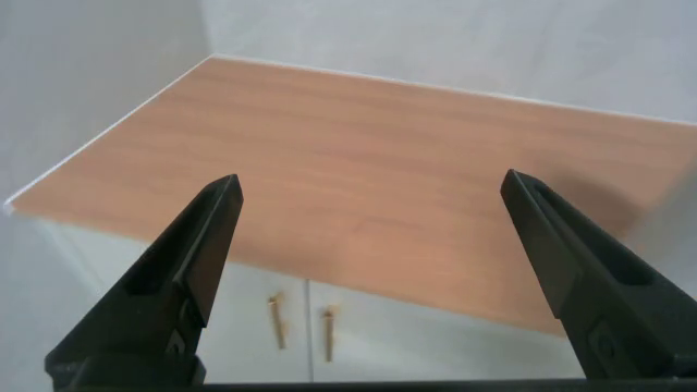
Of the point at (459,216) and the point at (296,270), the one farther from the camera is the point at (459,216).
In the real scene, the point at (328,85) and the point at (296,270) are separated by 52 centimeters, point to point.
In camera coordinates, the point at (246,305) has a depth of 54 centimeters.
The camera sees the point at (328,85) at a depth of 83 centimeters.
